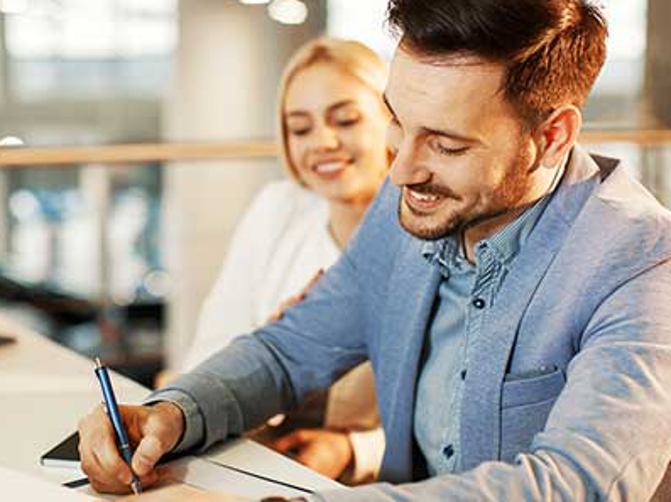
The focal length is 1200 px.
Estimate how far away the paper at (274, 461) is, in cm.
133.5
